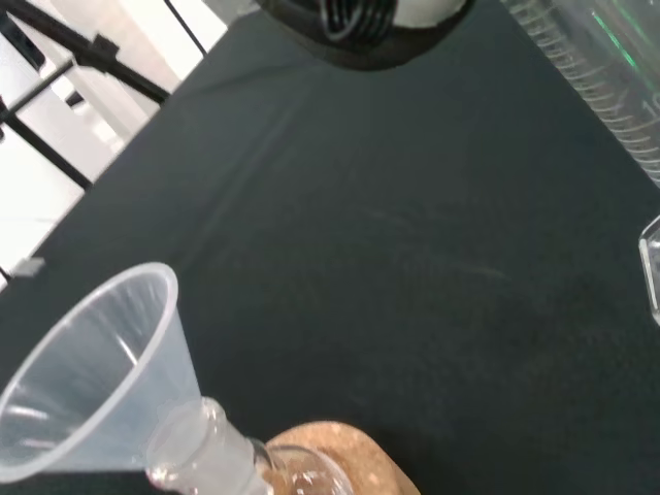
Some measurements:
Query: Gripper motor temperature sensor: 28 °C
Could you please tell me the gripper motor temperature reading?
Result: 28 °C
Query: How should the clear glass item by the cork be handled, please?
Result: Gently, with a light grip
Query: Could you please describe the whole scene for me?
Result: A dark tabletop fills most of the view, with a translucent plastic funnel, a clear glass neck and a round cork piece near the bottom left. Clear items with ridges or edges show at the right, and a dark object pokes in at the top. Beyond the table's edge at the upper left are black rods against a pale background.
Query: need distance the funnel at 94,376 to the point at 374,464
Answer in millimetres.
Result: approximately 98 mm
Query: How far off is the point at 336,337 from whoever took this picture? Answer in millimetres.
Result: approximately 316 mm
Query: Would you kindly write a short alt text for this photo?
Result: Labware on a dark tabletop
